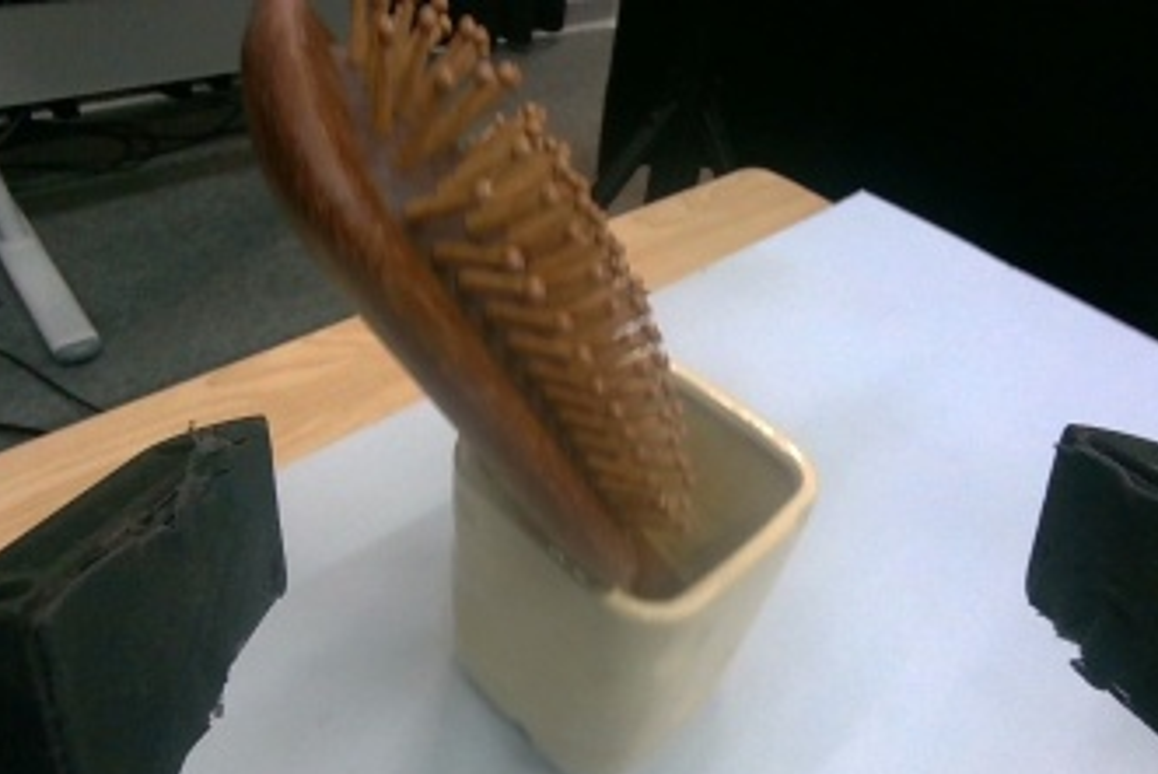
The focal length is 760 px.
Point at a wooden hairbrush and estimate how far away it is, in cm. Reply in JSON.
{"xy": [432, 190], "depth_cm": 10.6}
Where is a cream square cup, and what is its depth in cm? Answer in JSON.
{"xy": [592, 660], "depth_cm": 19.4}
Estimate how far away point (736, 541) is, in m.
0.243
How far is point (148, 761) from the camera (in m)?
0.065
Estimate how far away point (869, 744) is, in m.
0.272
